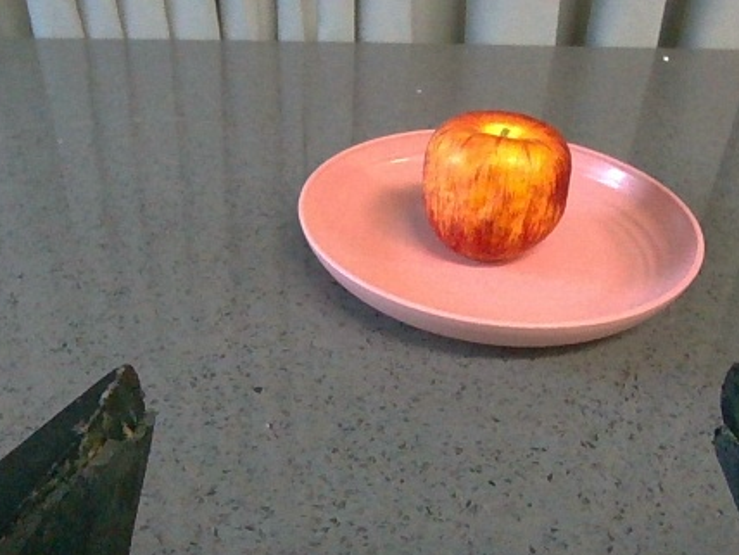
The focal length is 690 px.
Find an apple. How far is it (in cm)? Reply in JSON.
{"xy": [494, 177], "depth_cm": 30.0}
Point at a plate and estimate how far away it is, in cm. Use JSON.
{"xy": [622, 255], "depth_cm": 34.3}
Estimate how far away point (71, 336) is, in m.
0.291
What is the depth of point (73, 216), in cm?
38.3
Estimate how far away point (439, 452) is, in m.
0.239
